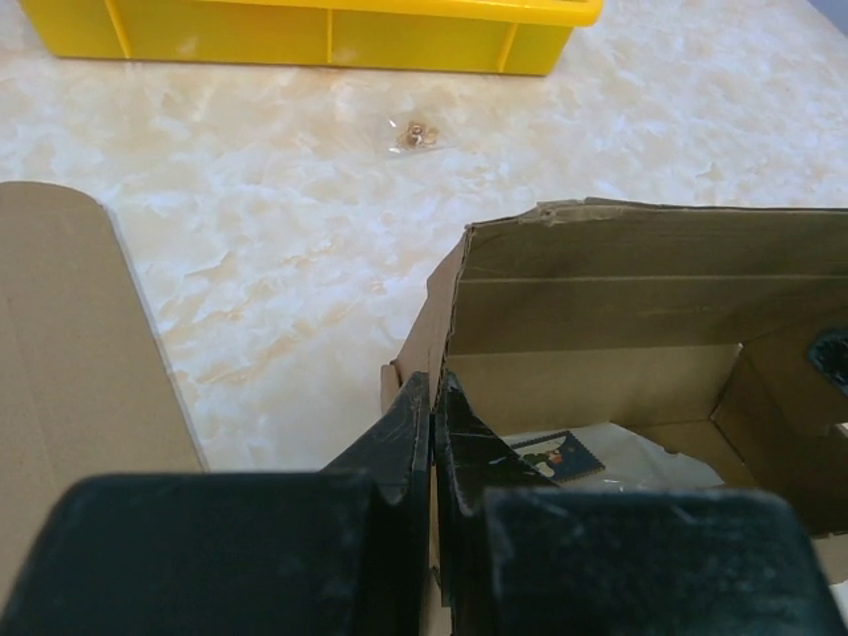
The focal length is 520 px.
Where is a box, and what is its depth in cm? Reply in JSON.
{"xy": [664, 321], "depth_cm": 21.1}
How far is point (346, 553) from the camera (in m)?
0.032
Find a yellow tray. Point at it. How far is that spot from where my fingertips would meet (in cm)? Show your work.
Where the fingertips would meet: pixel (434, 385), depth ≈ 14.9 cm
Yellow tray: pixel (478, 36), depth ≈ 35.1 cm
Ahead = object depth - fingertip depth = 35.1 - 14.9 = 20.2 cm
Right of the fingertips ≈ 3.2 cm
Down from the fingertips ≈ -21.2 cm
Straight-line distance = √(ahead² + right² + down²) = √(20.2² + 3.2² + (-21.2)²) = 29.5 cm
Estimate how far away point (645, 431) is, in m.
0.267
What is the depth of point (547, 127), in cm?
37.4
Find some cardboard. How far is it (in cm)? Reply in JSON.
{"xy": [89, 404], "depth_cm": 22.2}
